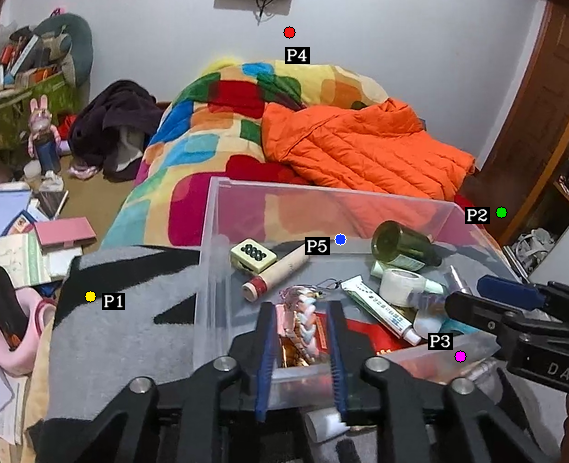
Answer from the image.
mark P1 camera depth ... 19.3 centimeters.
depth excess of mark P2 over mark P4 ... 45.9 centimeters.
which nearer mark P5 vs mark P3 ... Mark P3.
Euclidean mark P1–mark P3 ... 28.5 centimeters.
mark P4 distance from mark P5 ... 152.8 centimeters.
